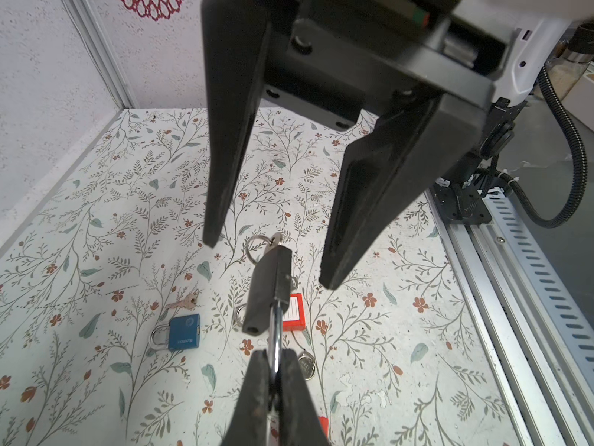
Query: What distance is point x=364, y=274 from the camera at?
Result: 36.5 centimeters
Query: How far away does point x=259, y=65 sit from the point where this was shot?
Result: 7.8 centimeters
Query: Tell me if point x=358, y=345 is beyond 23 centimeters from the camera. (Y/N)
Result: Y
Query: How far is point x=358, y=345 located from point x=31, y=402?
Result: 38.1 centimeters
